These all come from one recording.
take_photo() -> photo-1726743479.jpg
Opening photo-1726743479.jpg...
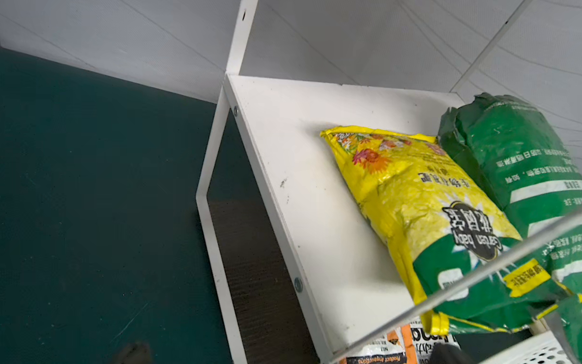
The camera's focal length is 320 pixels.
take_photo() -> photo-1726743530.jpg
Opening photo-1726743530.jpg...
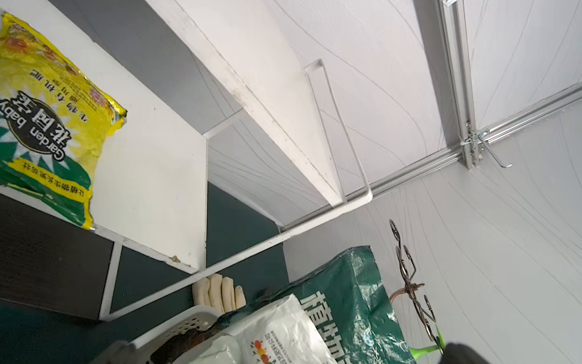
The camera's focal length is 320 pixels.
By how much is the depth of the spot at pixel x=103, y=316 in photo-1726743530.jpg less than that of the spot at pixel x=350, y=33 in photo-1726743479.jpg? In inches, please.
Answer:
2.5
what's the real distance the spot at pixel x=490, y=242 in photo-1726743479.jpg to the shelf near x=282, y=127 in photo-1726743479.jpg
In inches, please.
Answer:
5.8
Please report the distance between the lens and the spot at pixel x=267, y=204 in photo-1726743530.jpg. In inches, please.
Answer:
36.2
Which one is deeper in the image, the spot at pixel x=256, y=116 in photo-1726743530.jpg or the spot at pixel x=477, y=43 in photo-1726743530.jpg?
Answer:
spot at pixel x=477, y=43 in photo-1726743530.jpg
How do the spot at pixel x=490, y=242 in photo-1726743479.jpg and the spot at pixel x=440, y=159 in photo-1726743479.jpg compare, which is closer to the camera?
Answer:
spot at pixel x=490, y=242 in photo-1726743479.jpg
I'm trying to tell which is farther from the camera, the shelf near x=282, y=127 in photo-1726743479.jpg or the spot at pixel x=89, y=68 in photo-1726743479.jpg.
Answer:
spot at pixel x=89, y=68 in photo-1726743479.jpg
